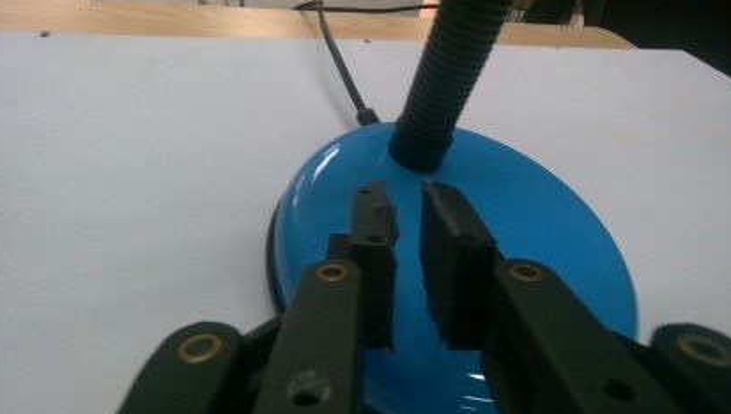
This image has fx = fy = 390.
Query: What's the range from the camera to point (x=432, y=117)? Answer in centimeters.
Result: 14.6 centimeters
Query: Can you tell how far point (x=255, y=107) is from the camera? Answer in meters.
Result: 0.211 meters
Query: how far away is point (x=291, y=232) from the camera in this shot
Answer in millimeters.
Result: 129 millimeters
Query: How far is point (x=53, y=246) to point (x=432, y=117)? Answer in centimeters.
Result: 14.3 centimeters
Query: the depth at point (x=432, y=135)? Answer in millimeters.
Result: 151 millimeters
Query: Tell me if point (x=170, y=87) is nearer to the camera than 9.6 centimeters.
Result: no
